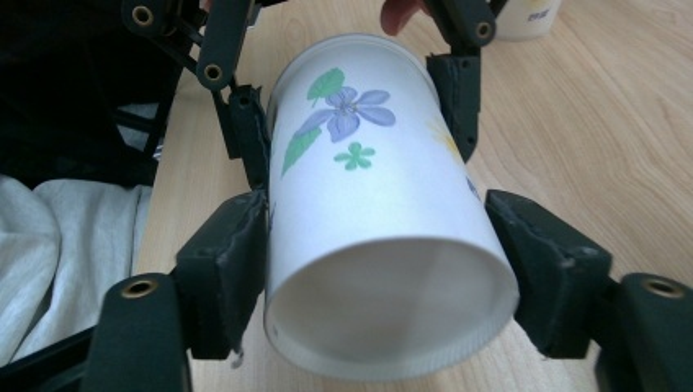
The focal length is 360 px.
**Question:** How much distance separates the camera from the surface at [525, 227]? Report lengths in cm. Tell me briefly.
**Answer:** Along the camera's viewing axis, the surface at [525, 227] is 7.4 cm out.

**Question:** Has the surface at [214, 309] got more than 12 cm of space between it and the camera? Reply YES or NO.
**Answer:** NO

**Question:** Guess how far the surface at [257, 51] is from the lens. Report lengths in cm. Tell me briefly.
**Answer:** The surface at [257, 51] lies at roughly 35.6 cm from the camera.

